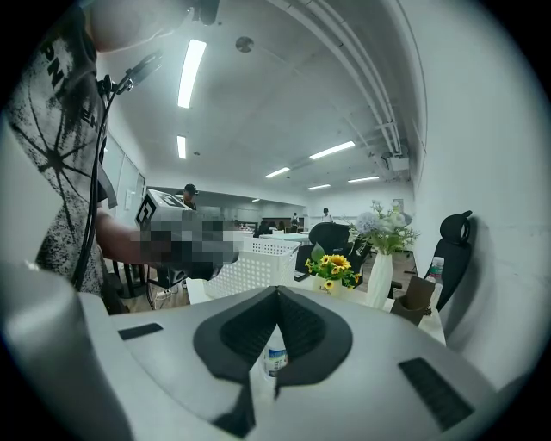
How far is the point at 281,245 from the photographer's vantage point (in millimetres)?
588

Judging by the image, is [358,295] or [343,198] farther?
[343,198]

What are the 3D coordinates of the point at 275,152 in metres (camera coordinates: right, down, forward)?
(-0.021, -2.539, 4.457)

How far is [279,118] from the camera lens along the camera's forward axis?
282.4cm

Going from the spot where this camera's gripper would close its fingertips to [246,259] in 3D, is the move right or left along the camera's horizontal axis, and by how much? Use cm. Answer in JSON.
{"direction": "left", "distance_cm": 7.9}

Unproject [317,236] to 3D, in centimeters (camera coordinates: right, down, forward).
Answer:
(25.0, 9.4, 77.8)

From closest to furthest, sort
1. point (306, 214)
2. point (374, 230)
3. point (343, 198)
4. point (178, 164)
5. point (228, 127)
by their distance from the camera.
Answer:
1. point (374, 230)
2. point (228, 127)
3. point (178, 164)
4. point (343, 198)
5. point (306, 214)

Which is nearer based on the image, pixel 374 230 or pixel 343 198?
pixel 374 230

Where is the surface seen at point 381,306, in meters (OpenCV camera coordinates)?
(0.352, 0.284, 0.318)

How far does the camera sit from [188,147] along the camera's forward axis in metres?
3.787

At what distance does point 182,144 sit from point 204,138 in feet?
4.006

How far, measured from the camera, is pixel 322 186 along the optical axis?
6.249 meters

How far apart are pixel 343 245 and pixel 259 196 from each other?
18.439 feet

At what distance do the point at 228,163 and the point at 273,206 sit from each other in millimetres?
2969

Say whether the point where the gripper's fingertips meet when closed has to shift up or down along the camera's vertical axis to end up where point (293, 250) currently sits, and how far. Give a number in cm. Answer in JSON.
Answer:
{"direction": "down", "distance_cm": 4.0}

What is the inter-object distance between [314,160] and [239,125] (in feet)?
10.007

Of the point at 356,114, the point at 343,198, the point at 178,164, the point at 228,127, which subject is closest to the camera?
the point at 356,114

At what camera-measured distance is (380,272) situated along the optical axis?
0.334 metres

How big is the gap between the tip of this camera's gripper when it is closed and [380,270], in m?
0.420

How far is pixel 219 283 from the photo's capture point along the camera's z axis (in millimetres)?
409

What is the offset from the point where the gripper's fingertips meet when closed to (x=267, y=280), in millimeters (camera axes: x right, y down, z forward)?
(-18, 111, 235)

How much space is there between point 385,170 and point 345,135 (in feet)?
7.164

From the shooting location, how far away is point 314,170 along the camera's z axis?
5.574m

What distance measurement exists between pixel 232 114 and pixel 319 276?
381.9cm

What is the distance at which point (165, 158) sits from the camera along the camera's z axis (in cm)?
371.1

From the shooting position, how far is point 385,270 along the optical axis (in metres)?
0.326

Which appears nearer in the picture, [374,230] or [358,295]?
[374,230]
